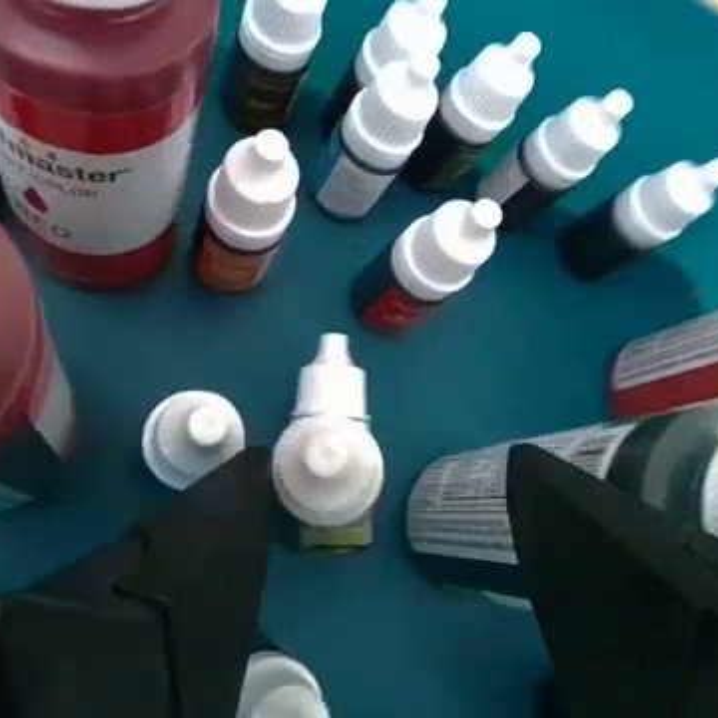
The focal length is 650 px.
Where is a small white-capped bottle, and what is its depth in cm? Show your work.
Location: (665, 200)
Opposite edges: (631, 187), (662, 243)
Span in pixels = √((662 - 631)² + (243 - 187)²) = 64 px
Physical span ≈ 1.7 cm
Depth = focal length · physical span / span in pixels = 650 · 1.7 / 64 = 17.3 cm
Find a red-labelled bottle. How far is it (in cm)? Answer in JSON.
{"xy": [84, 68], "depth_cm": 7.8}
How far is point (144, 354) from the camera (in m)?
0.153
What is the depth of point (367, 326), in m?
0.173
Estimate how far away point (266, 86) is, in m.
0.158
